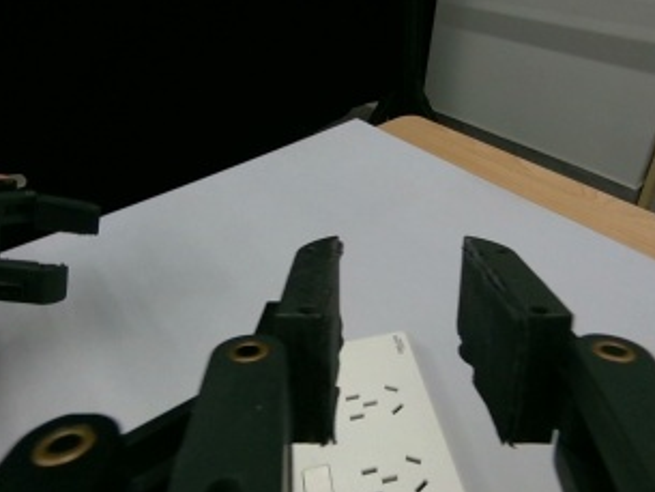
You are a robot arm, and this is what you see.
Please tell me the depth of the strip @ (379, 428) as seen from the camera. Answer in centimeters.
25
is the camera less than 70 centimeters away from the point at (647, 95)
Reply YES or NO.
NO
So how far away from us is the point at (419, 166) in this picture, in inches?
20
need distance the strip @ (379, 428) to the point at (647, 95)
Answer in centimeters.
139
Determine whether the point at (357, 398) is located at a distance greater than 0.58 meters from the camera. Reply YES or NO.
NO
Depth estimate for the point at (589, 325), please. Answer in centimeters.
32
